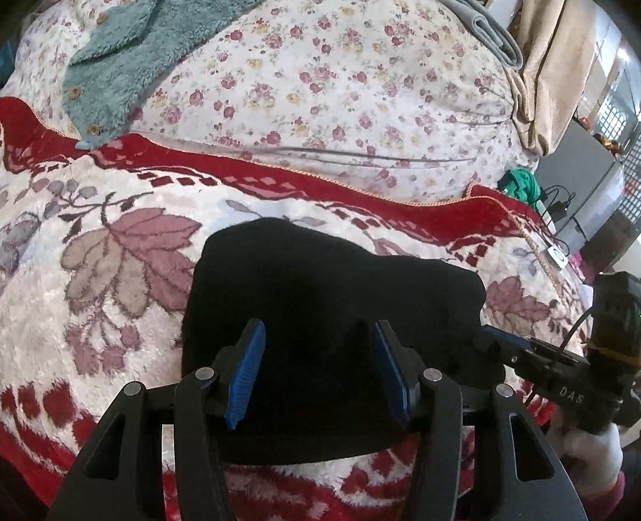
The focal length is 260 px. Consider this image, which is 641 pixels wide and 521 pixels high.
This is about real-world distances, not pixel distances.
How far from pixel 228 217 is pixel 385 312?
0.191m

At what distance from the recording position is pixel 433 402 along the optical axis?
0.063 m

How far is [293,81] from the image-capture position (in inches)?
14.60

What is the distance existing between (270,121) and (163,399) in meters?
0.427

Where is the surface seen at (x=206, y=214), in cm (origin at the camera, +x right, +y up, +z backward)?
(-12.0, 4.9, -24.7)

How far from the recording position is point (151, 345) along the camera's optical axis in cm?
14.0

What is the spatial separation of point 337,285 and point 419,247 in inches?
10.66

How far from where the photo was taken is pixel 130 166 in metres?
0.265

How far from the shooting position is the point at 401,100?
0.453 m

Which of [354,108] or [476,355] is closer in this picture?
[476,355]

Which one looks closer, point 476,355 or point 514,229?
point 476,355

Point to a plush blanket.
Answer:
(94, 326)

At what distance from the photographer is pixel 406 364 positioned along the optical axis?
8.4cm

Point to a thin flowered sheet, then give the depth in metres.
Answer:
(342,78), 0.398 metres

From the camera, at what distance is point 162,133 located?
340 millimetres

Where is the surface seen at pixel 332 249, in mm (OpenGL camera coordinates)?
(8, 7, -174)

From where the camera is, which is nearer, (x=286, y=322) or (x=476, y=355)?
(x=286, y=322)

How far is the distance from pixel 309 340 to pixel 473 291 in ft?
0.517

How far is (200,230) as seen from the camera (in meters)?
0.228
